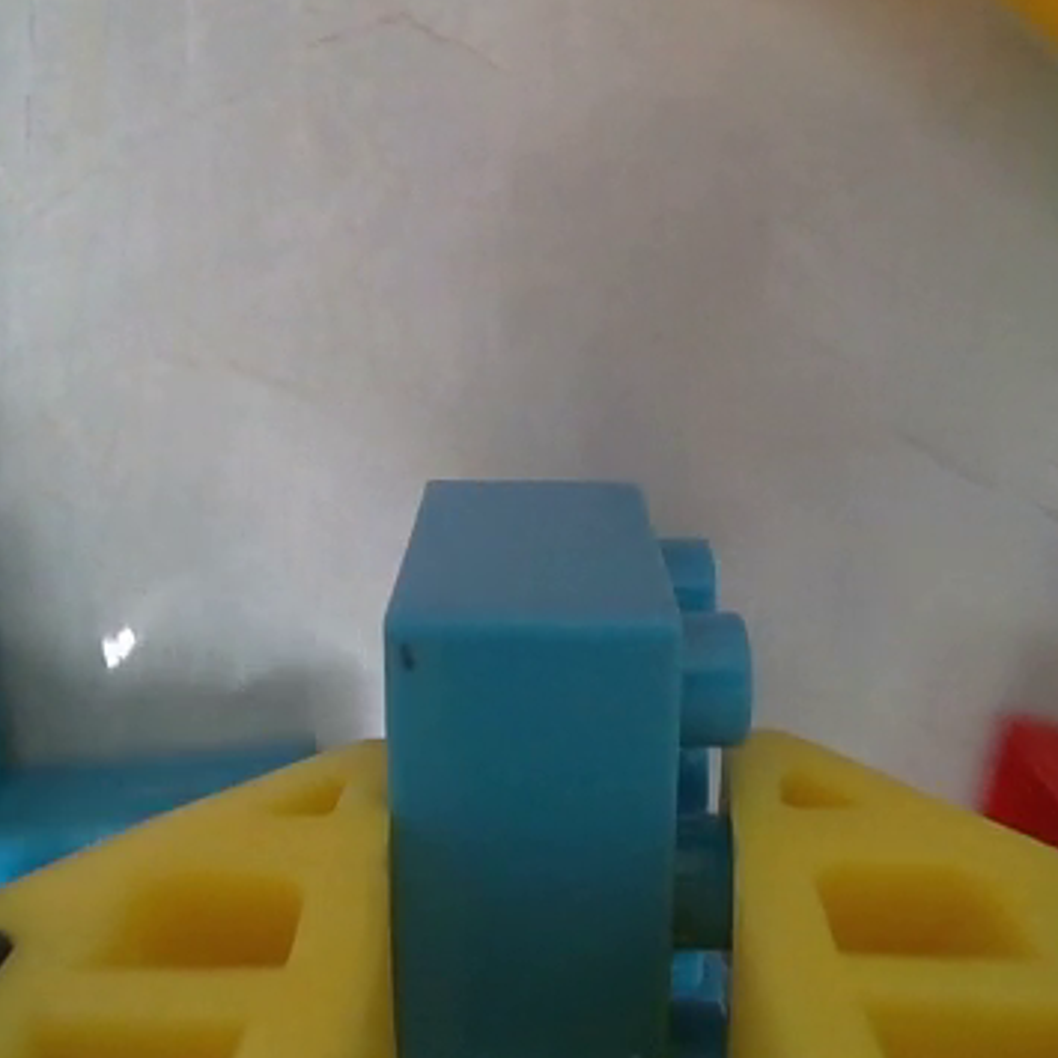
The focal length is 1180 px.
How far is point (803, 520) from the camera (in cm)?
12.7
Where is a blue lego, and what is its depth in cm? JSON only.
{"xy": [526, 657], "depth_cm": 7.4}
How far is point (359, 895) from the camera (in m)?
0.069
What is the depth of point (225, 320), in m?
0.129
